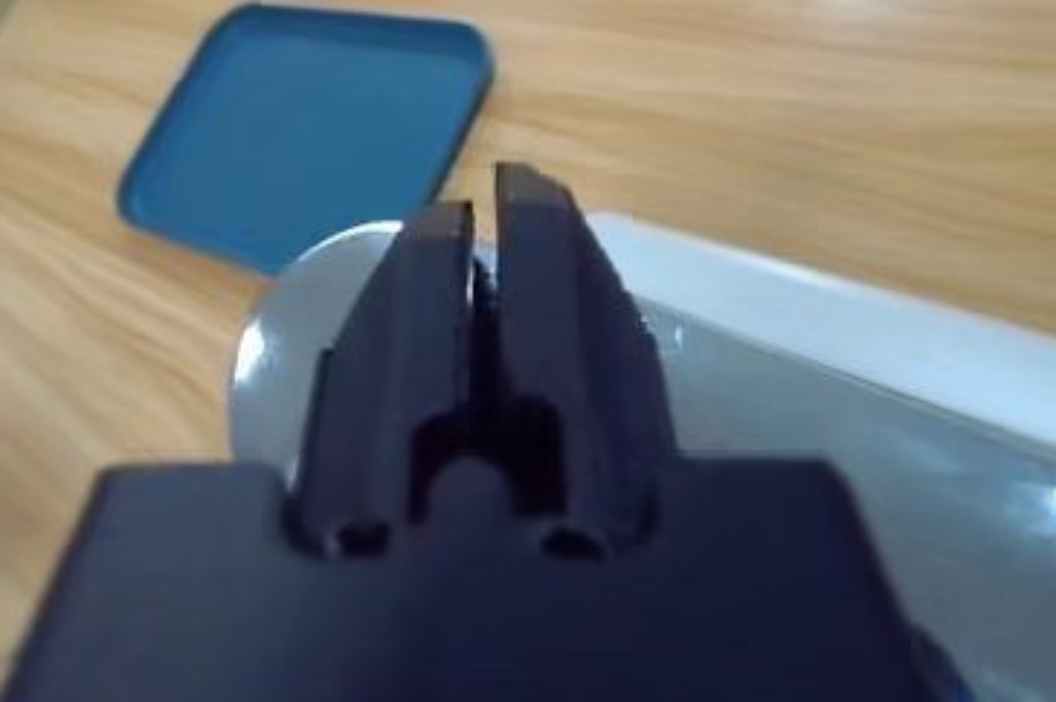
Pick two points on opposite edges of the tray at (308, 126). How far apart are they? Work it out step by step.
True span ≈ 15.0 cm
Edge pixels: (243, 263), (361, 14)
Apparent span = √((361 − 243)² + (263 − 14)²) = 276 px
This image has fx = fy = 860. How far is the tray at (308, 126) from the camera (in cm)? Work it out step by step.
Depth = focal length × true span / apparent span = 860 × 15.0 / 276 = 46.7 cm
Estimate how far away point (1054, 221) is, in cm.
27.7
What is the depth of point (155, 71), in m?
0.556
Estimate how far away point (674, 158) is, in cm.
35.1
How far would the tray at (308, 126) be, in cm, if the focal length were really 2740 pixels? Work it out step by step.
Depth = focal length × true span / apparent span = 2740 × 15.0 / 276 = 148.9 cm
